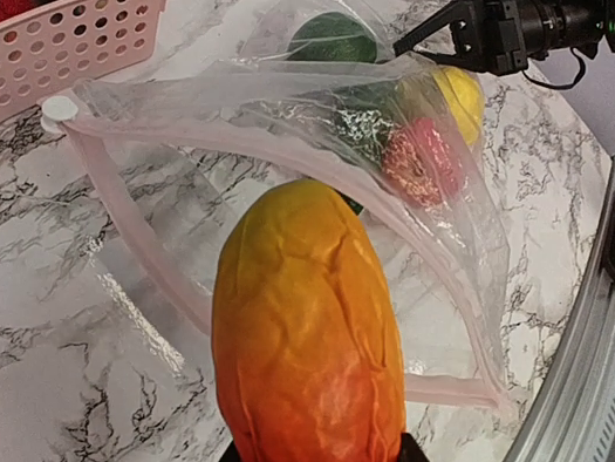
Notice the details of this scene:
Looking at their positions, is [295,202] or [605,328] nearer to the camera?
[295,202]

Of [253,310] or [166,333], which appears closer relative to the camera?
[253,310]

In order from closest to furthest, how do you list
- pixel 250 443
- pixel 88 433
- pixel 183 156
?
pixel 250 443 < pixel 88 433 < pixel 183 156

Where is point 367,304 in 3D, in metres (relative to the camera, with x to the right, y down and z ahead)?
(0.013, 0.016, 0.084)

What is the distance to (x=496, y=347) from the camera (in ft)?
0.898

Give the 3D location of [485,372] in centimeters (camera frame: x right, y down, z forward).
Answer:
(13.2, 10.4, 26.0)

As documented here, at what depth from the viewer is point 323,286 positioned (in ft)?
0.270

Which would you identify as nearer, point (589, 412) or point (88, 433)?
point (88, 433)

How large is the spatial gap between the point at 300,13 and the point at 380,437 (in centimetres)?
39.5

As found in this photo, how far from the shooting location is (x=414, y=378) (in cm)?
23.6

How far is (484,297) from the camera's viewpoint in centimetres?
28.3

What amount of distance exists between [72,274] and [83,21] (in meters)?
0.154

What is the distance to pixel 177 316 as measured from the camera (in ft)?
0.687

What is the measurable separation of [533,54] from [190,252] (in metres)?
0.329

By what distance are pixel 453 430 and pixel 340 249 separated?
21.8cm

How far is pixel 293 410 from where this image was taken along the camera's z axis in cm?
7.2

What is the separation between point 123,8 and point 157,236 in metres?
0.150

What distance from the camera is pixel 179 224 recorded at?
23.2cm

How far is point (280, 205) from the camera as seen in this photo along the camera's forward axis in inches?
3.62

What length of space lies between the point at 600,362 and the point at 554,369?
87 mm

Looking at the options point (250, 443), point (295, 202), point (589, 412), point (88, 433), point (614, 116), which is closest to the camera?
point (250, 443)

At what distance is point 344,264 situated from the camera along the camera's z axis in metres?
0.085

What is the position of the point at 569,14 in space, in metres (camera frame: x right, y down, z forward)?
(0.228, -0.194, 0.259)
